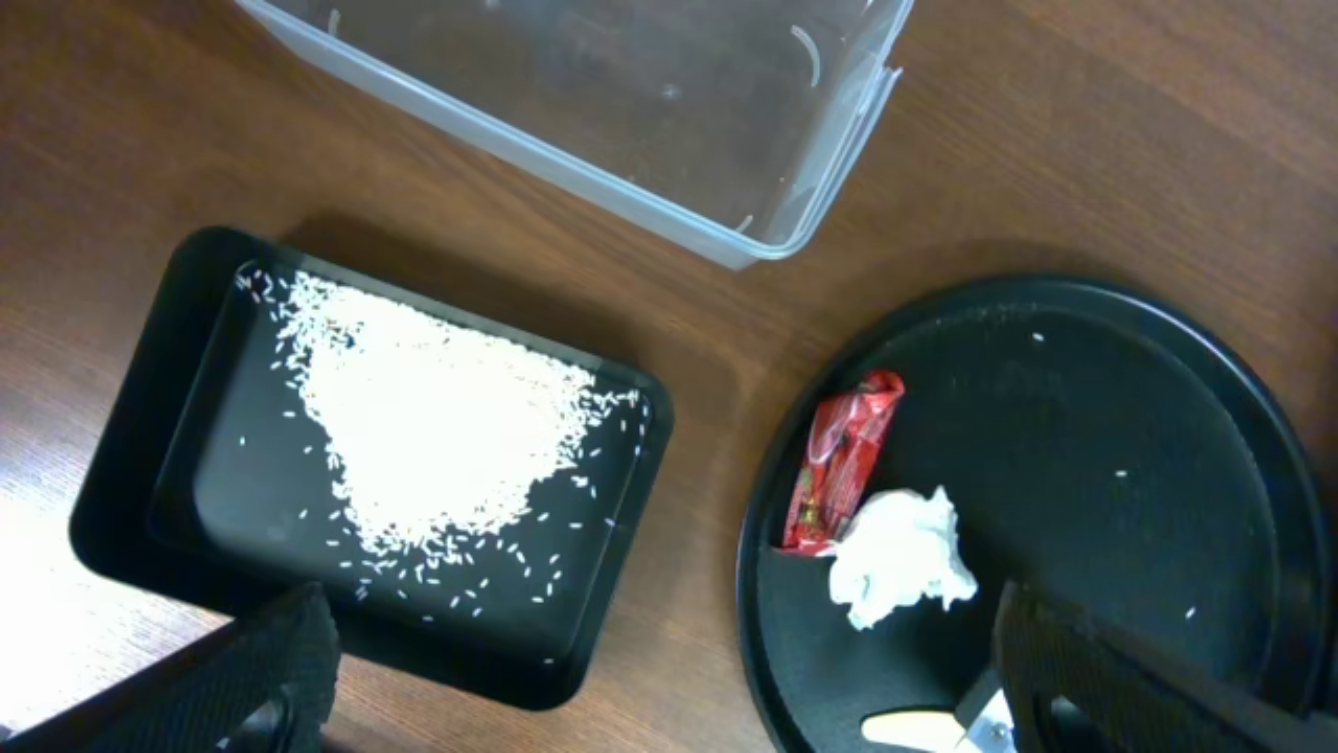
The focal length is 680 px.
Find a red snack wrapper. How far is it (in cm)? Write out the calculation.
Location: (851, 419)
Edge pixels: (798, 555), (872, 373)
Size in the image = √((872 - 798)² + (555 - 373)²) = 196 px
Real size ≈ 10.9 cm
Depth = focal length · real size / size in the image = 680 · 10.9 / 196 = 37.8 cm
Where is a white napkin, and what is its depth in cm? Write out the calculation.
Location: (900, 565)
Edge pixels: (831, 571), (957, 541)
Size in the image = √((957 - 831)² + (571 - 541)²) = 130 px
Real size ≈ 7.4 cm
Depth = focal length · real size / size in the image = 680 · 7.4 / 130 = 38.7 cm
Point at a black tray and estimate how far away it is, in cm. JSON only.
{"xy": [189, 530], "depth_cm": 37.2}
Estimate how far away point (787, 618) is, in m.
0.397
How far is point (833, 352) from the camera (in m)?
0.407
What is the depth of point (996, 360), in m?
0.412
